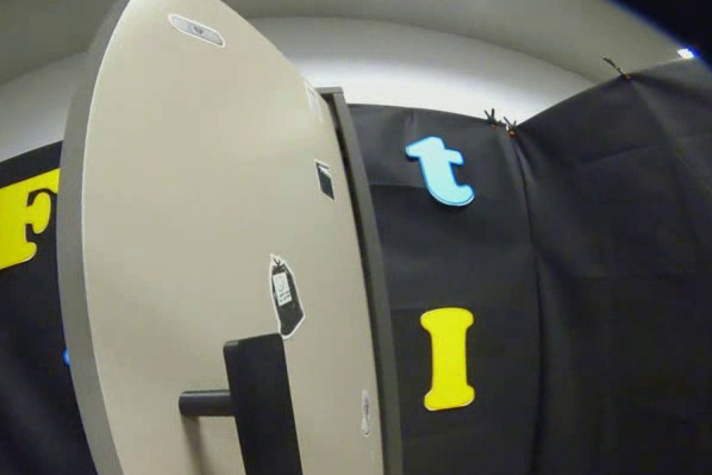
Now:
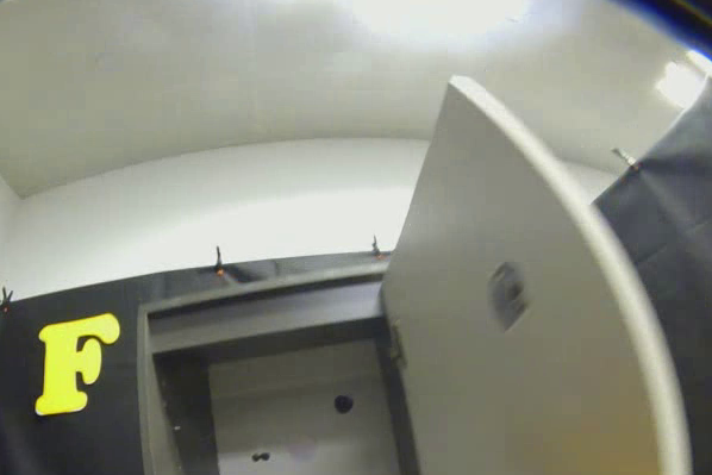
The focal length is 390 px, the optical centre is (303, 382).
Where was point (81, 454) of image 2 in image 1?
[30, 304]
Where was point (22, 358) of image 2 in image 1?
out of view
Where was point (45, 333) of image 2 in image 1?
out of view
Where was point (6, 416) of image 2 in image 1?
out of view
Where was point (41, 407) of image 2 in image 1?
out of view
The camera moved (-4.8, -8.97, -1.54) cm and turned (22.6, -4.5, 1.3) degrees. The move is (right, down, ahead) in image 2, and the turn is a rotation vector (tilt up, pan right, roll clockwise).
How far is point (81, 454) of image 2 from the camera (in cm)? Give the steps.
Same point in image 1: (30, 304)
Lens distortion: too large to triangulate
Estimated depth ~ 87.8 cm
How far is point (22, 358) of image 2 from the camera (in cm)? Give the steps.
Same point in image 1: out of view, so can't triangulate
Estimated depth ~ 97.7 cm
